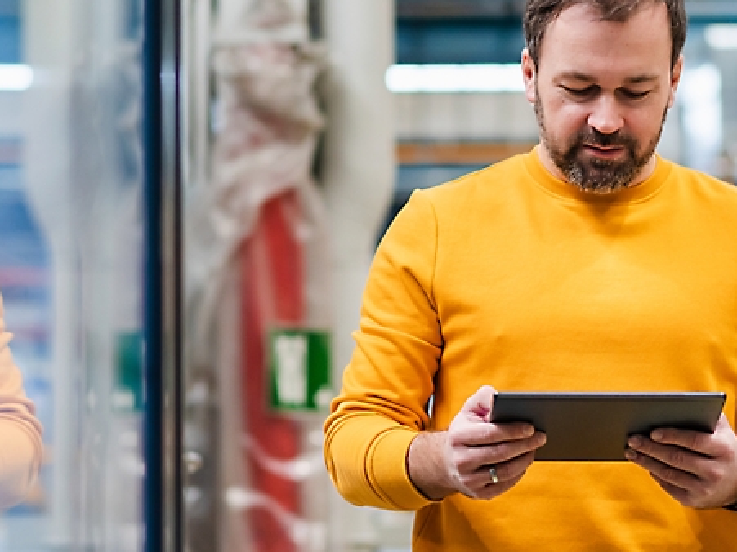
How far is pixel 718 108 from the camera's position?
9572 mm

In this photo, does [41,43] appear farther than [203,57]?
No

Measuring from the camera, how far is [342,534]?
4302 mm

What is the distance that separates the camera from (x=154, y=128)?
133 inches

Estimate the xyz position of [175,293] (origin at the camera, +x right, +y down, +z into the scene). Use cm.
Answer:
(-46, 4, 363)

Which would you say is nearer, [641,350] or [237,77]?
[641,350]

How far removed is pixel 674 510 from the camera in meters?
1.86

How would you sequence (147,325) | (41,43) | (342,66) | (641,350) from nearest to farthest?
(641,350)
(41,43)
(147,325)
(342,66)

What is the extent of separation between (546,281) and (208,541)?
2579 mm

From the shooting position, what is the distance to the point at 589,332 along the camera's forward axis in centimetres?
183

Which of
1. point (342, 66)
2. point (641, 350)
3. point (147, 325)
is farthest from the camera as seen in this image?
point (342, 66)

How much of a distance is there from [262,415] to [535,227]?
2433mm

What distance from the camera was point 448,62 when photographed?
635 inches

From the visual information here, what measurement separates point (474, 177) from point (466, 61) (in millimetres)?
14286

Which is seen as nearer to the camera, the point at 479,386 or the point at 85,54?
the point at 479,386

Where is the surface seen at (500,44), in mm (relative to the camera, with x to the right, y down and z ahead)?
(1387, -2423, 15841)

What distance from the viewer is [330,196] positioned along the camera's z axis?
425 centimetres

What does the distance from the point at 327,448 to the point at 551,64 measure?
1.79 feet

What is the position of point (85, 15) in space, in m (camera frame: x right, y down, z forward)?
(-0.52, -0.48, 2.81)

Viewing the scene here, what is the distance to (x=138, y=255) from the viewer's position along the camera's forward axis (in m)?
3.44

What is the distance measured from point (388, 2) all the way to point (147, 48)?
1.18 metres

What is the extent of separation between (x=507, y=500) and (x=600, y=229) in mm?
357

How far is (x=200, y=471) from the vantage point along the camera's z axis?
4.23 m
